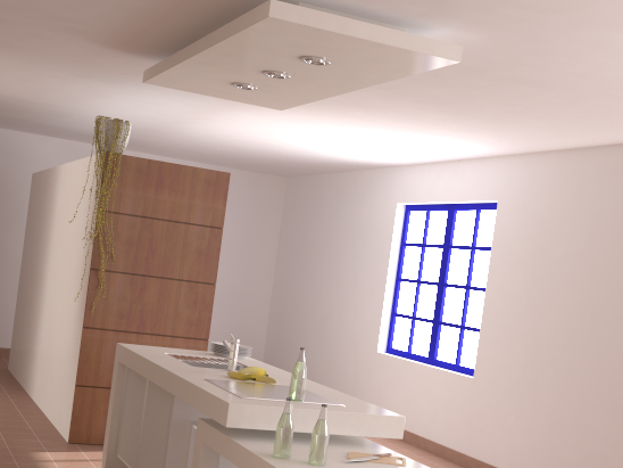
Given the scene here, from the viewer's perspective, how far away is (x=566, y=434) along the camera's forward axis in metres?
6.88

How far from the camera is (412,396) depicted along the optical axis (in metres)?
8.89

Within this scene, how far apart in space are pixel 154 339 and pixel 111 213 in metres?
0.93

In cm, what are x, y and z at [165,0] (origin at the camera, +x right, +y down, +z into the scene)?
(-66, -105, 463)

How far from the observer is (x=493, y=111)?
6244 mm

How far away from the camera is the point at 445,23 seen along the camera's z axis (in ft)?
14.4

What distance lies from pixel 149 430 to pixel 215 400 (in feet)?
3.95

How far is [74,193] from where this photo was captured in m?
7.80

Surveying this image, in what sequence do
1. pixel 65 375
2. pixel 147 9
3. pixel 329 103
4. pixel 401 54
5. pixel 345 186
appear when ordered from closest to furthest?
pixel 401 54 < pixel 147 9 < pixel 329 103 < pixel 65 375 < pixel 345 186

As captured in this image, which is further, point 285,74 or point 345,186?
point 345,186

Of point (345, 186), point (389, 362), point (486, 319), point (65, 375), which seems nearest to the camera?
point (65, 375)

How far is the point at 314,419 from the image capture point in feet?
13.8

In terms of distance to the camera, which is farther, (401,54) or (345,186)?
(345,186)

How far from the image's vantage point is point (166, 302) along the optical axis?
7.04 meters

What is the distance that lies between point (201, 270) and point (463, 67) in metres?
2.73

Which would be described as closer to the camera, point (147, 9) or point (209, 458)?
point (209, 458)

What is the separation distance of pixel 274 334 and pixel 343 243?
200 cm

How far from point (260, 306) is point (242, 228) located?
99 cm

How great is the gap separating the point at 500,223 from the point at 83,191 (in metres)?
3.26

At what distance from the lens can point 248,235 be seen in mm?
12265

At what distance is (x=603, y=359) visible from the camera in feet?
21.8

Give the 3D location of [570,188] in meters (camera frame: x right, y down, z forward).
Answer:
(1.85, -0.32, 7.27)

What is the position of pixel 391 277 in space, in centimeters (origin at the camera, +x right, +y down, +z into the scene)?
(77, 42, 966)
